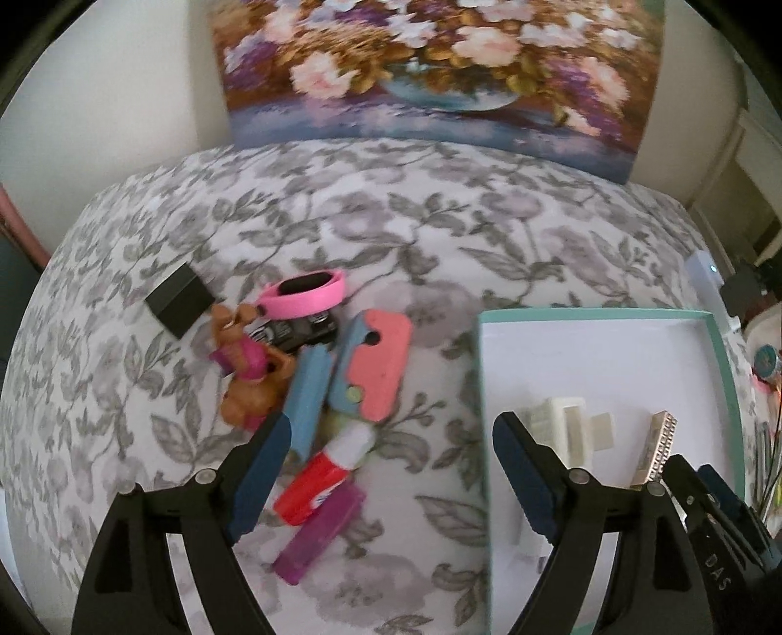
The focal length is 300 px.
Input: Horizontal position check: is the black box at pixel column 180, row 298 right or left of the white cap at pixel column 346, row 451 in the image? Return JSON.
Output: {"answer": "left"}
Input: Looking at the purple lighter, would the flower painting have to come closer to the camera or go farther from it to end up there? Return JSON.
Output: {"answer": "closer"}
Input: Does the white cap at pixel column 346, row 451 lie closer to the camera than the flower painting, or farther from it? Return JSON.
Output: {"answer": "closer"}
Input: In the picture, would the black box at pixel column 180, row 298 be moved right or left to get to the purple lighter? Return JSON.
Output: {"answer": "right"}
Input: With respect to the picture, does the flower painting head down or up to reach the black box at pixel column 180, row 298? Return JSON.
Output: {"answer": "down"}
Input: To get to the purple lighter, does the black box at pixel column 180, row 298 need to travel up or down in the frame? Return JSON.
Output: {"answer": "down"}
